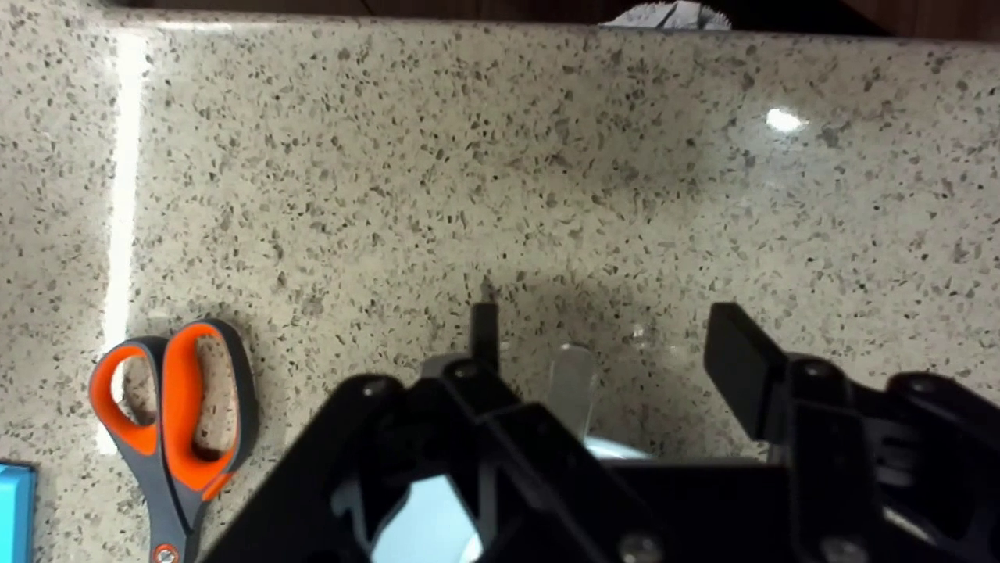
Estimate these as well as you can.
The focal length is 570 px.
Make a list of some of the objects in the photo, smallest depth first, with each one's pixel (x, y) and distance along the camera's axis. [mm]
orange and gray scissors: [177, 485]; 258 mm
white bowl: [433, 525]; 258 mm
blue box: [17, 483]; 269 mm

